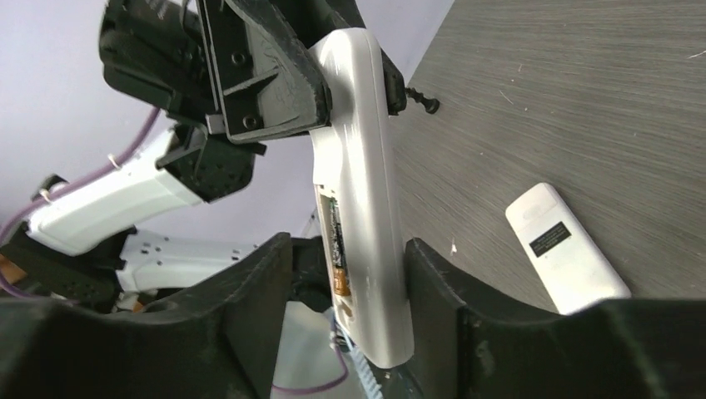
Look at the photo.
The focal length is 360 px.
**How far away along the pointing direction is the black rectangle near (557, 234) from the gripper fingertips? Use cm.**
10 cm more.

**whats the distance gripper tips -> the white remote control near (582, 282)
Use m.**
Around 0.25 m, I'd say.

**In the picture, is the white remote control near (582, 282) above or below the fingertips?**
The white remote control near (582, 282) appears below the fingertips in the picture.

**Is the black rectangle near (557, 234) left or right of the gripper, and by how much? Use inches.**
7 in to the right, approximately.

